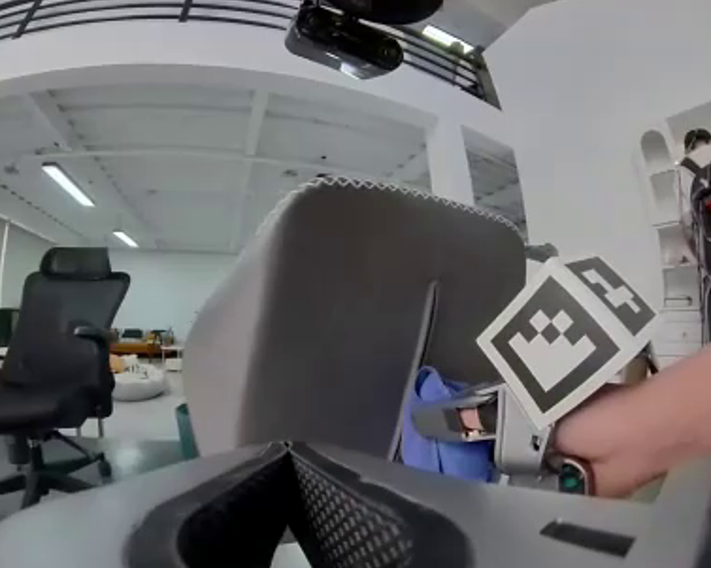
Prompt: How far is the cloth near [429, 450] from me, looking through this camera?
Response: 24 cm

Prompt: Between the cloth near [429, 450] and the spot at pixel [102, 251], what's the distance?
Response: 148 cm

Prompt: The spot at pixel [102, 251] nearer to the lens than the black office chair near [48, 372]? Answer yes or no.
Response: No

